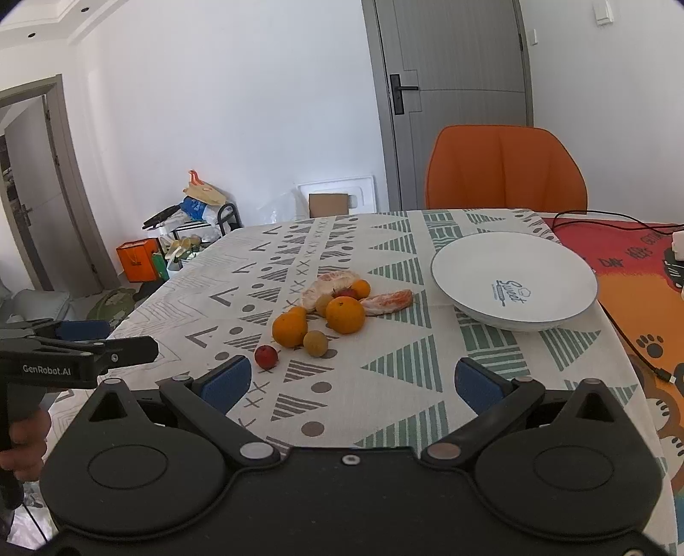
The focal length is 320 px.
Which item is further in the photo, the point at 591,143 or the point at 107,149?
the point at 107,149

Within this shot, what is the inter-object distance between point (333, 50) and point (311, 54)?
13.1 centimetres

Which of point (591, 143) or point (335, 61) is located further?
point (335, 61)

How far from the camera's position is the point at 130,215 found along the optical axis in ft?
7.090

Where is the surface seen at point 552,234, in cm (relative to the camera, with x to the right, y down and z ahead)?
(32.4, -7.8, 43.9)

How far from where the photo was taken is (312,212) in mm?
1894

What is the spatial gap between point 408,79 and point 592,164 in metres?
1.043

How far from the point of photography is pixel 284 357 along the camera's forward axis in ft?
1.071

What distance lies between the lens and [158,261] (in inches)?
80.84

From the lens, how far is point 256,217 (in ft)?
6.666

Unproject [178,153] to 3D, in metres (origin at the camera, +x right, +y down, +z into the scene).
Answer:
(-1.200, -0.894, 1.841)

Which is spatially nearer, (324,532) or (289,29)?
(324,532)

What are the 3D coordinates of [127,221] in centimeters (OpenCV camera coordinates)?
(-190.6, -51.8, 219.4)

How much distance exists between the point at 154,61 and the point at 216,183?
3.513 ft

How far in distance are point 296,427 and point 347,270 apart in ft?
0.768

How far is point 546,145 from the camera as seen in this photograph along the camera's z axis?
72.5 cm

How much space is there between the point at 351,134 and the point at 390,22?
71.4 centimetres

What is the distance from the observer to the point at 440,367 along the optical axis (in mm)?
284

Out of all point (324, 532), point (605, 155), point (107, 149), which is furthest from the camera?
point (107, 149)

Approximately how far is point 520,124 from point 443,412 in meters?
1.807

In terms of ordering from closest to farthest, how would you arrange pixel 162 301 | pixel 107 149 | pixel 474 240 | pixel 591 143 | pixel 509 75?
pixel 474 240, pixel 162 301, pixel 591 143, pixel 509 75, pixel 107 149

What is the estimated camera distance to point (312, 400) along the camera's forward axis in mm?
271

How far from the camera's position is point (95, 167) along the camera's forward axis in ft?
6.189
